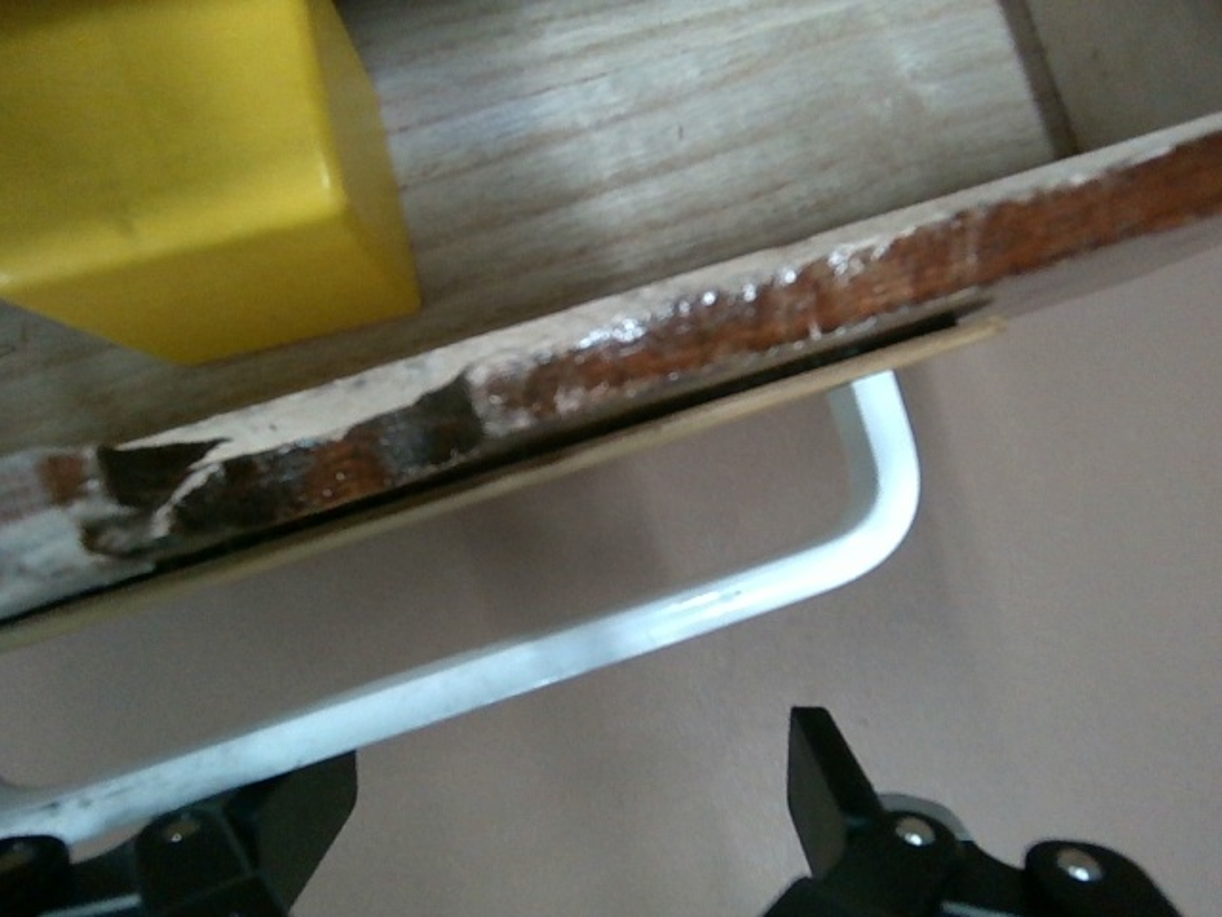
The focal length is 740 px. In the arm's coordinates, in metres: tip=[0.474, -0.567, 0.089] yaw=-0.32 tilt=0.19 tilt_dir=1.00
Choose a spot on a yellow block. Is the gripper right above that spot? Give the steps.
Yellow block: at (182, 172)
Spot straight below the gripper: (576, 668)
Offset right in the image ≈ -0.070 m
Offset up in the image ≈ 0.117 m
Image right, in the arm's axes = (cos(yaw), sin(yaw)) = (cos(-0.32), sin(-0.32)) = (0.949, -0.315)
Image up, in the arm's axes = (-sin(yaw), cos(yaw)) = (0.315, 0.949)
Move = offset right · image right + offset up · image up = -0.070 · (0.949, -0.315) + 0.117 · (0.315, 0.949) = (-0.030, 0.133) m
New position = tip + move = (0.474, -0.567) + (-0.030, 0.133) = (0.444, -0.434) m
Distance to move = √((-0.030)² + 0.133²) = 0.136 m
Lined up (within 0.02 m)? 0.136 ≥ 0.02, so no
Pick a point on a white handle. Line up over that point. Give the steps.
White handle: at (575, 652)
Spot straight below the gripper: (576, 668)
Offset right in the image ≈ 0.003 m
Offset up in the image ≈ 0.027 m
Image right, in the arm's axes = (cos(yaw), sin(yaw)) = (cos(-0.32), sin(-0.32)) = (0.949, -0.315)
Image up, in the arm's axes = (-sin(yaw), cos(yaw)) = (0.315, 0.949)
Move = offset right · image right + offset up · image up = 0.003 · (0.949, -0.315) + 0.027 · (0.315, 0.949) = (0.011, 0.025) m
New position = tip + move = (0.474, -0.567) + (0.011, 0.025) = (0.485, -0.542) m
Distance to move = √(0.011² + 0.025²) = 0.027 m
Lined up to begin with (within 0.02 m)? 0.027 ≥ 0.02, so no
